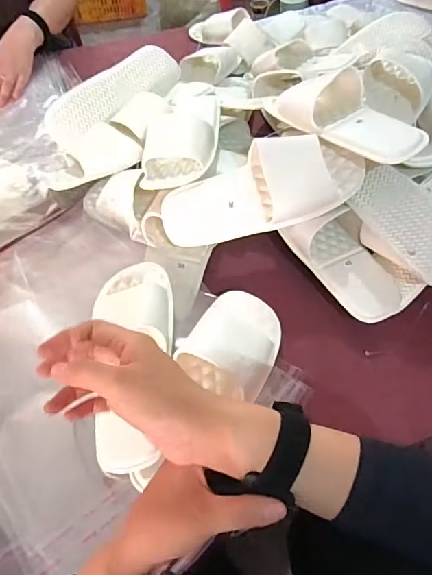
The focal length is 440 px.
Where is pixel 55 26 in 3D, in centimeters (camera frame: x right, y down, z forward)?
(-33.2, -54.5, 91.0)

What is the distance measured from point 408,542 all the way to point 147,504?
17.8 cm

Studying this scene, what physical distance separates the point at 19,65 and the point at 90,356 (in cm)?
75.7

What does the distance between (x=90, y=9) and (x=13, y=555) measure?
2257mm

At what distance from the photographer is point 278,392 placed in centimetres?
51.4

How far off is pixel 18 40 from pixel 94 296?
1.950ft

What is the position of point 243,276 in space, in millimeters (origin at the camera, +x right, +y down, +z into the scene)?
(38, -15, 598)

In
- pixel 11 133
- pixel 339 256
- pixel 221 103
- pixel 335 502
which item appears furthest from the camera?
pixel 11 133

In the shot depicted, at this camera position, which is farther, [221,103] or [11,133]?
[11,133]

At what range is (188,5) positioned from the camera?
1044mm

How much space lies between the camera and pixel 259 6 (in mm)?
1234

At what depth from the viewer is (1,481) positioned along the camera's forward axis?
0.483 meters

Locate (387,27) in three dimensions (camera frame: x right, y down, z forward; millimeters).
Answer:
(306, -464, 739)

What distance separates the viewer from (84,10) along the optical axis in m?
2.031

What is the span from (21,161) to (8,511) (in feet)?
1.746

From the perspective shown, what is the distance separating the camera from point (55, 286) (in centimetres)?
60.5

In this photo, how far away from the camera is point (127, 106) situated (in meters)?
0.718

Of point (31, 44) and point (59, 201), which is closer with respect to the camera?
point (59, 201)

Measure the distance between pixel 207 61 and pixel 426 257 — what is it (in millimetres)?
588

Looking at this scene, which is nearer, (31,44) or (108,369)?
(108,369)

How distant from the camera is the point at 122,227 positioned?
62.4cm

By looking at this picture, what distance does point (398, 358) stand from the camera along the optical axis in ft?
1.724

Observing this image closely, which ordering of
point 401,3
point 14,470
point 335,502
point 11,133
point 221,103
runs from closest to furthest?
1. point 335,502
2. point 14,470
3. point 221,103
4. point 11,133
5. point 401,3
